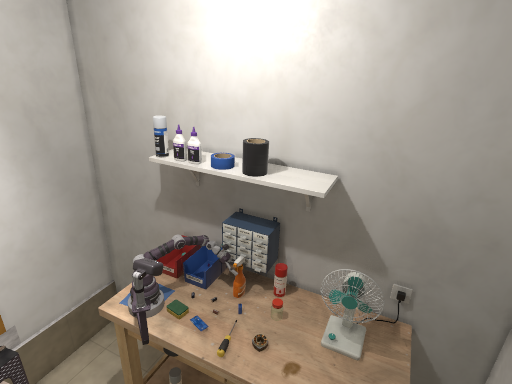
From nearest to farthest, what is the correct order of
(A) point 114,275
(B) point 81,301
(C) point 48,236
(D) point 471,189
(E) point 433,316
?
1. (D) point 471,189
2. (E) point 433,316
3. (C) point 48,236
4. (B) point 81,301
5. (A) point 114,275

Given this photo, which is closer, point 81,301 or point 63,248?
point 63,248

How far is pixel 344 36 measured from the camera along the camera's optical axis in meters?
1.23

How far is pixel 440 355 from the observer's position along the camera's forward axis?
1500mm

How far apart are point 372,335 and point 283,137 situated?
100.6cm

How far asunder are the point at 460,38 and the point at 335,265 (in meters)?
1.08

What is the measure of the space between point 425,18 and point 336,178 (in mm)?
666

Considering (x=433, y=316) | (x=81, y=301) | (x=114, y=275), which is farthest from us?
(x=114, y=275)

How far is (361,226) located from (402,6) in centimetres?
89.0

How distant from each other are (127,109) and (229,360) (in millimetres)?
1462

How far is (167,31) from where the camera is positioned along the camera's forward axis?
156.3 centimetres

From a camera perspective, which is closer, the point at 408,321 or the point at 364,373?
the point at 364,373

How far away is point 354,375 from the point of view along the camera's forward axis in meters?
1.25

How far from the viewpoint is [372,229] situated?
1440 millimetres

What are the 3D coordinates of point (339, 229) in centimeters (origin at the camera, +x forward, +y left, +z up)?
(151.2, -40.3, -18.1)

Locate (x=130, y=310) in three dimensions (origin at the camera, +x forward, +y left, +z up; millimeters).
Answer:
(1488, 596, -563)

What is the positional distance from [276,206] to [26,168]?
142.7 centimetres

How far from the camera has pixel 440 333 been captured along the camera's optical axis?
146.3cm

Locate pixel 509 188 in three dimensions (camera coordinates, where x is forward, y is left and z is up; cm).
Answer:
(115.7, -93.6, 1.3)

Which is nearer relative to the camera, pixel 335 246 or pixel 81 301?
pixel 335 246

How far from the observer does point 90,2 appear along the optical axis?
171.1cm

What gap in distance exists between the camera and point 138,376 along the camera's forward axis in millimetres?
1772

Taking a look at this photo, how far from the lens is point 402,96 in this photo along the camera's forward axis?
1.21m
